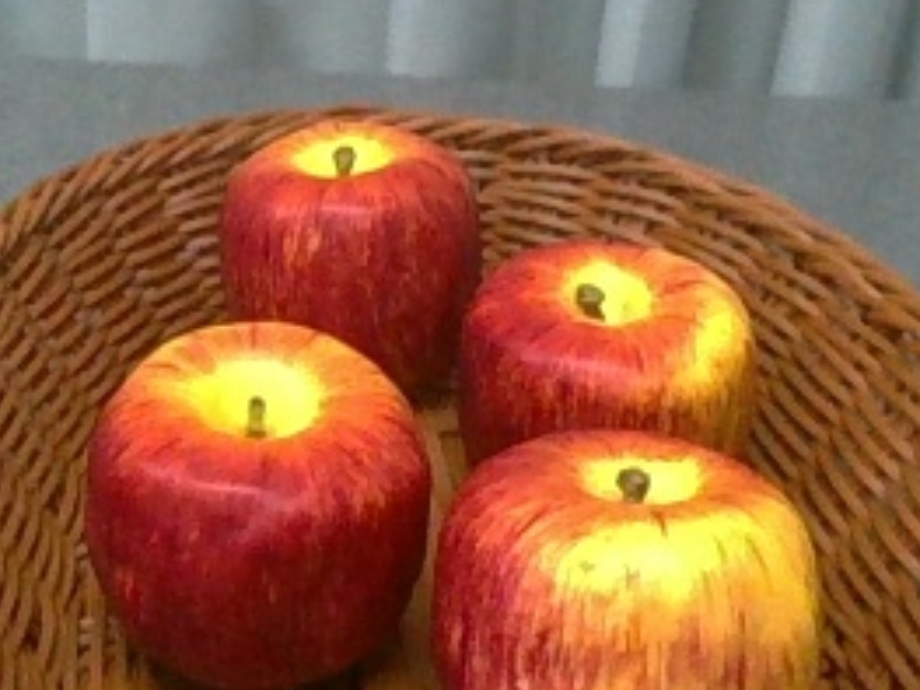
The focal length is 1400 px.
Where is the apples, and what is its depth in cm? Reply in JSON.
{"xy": [627, 628], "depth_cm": 22.3}
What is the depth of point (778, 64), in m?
0.665
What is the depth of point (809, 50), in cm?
65.0
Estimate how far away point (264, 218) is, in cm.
34.6
